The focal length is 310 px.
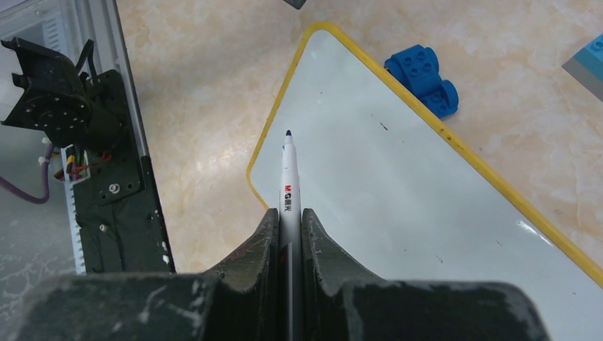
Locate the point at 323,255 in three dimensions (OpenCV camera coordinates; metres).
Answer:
(0.006, 0.024, 0.087)

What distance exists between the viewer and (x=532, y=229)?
0.167 m

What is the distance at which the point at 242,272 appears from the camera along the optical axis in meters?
0.073

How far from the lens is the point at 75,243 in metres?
0.412

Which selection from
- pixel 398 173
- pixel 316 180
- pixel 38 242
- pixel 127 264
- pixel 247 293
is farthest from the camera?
pixel 38 242

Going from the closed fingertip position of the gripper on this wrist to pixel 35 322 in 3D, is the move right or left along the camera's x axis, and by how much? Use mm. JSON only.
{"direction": "left", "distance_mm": 23}

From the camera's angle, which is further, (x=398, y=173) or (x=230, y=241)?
(x=230, y=241)

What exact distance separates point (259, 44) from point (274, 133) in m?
0.235

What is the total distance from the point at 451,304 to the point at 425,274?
217 mm

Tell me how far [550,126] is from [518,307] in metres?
0.414

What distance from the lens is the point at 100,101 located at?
44.6 centimetres

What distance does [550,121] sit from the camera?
34.9 centimetres

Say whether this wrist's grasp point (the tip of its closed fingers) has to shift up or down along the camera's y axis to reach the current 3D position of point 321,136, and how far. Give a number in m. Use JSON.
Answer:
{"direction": "up", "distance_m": 0.047}

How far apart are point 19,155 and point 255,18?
1.357 ft

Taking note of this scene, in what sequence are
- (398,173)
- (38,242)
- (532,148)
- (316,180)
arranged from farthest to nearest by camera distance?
1. (38,242)
2. (532,148)
3. (316,180)
4. (398,173)

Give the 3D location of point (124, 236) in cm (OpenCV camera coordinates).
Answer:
(-23.6, 8.4, 40.4)

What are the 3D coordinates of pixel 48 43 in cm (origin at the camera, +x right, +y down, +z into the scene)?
(-41.9, -21.4, 50.3)

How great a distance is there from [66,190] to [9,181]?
103 millimetres

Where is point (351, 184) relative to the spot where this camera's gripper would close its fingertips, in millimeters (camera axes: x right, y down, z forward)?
(42, -12, 84)

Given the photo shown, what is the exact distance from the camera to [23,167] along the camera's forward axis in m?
0.455

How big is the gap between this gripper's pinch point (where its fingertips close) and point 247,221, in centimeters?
24.7

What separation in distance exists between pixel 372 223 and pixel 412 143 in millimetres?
75

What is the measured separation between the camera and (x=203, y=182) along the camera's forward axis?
0.406 metres

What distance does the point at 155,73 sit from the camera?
458mm

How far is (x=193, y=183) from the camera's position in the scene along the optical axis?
40.8cm

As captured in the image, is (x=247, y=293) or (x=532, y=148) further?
(x=532, y=148)

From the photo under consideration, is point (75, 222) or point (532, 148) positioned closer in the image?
point (532, 148)
